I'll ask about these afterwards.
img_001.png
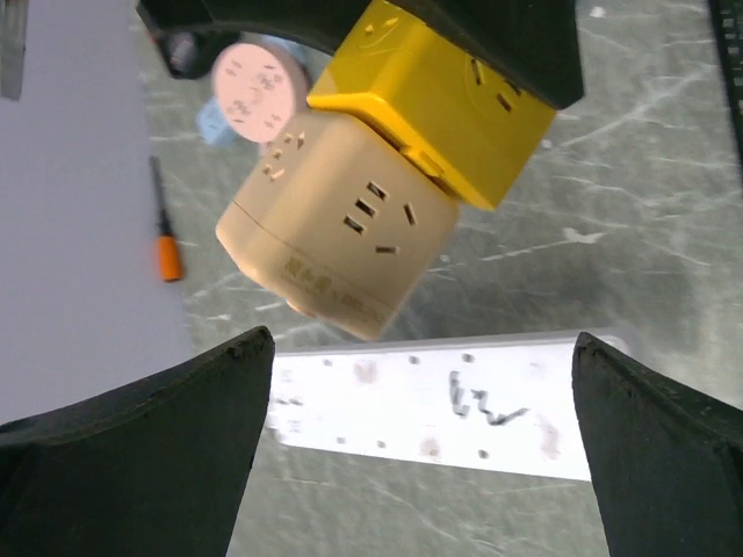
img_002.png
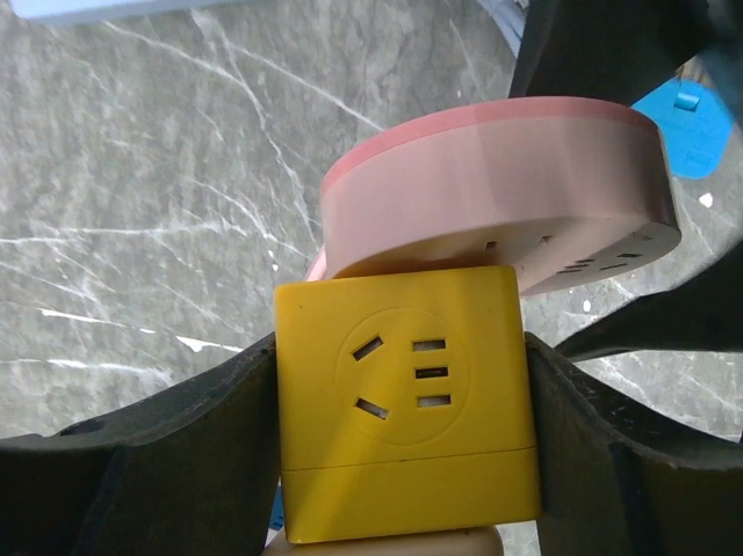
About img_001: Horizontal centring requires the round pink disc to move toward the right.
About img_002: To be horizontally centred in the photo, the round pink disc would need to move left.
